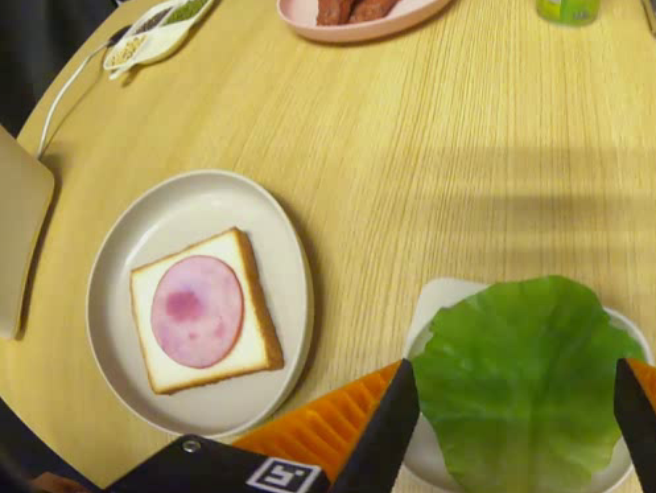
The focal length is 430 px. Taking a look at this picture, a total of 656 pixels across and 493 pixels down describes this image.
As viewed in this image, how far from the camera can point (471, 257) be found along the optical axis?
0.821ft

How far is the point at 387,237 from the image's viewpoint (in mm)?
276

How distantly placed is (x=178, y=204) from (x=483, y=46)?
298 mm

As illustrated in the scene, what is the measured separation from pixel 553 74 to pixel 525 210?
14.8cm

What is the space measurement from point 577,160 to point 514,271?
0.338ft

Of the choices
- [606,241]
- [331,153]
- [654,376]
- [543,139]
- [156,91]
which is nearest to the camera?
[654,376]

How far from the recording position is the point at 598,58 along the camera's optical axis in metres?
0.279

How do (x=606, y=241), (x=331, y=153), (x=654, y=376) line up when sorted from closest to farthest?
(x=654, y=376), (x=606, y=241), (x=331, y=153)

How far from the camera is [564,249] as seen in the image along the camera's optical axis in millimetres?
230

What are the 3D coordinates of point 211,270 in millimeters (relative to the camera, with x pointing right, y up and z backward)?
(-79, -19, -284)

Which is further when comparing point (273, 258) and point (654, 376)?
point (273, 258)

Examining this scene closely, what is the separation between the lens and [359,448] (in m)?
0.104

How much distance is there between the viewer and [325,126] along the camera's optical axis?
33.5cm

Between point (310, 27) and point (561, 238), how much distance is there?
311 mm

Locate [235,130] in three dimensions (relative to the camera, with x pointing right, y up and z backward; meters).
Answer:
(-0.088, 0.110, -0.369)

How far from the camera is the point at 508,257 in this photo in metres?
0.241

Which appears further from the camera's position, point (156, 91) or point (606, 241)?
point (156, 91)

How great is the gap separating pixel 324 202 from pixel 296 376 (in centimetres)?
13.4

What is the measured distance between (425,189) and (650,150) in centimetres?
16.5

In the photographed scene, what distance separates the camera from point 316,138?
333mm

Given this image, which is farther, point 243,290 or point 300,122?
point 300,122

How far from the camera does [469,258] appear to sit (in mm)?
250

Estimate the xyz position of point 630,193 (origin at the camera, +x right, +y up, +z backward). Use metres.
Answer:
(0.191, 0.037, -0.226)
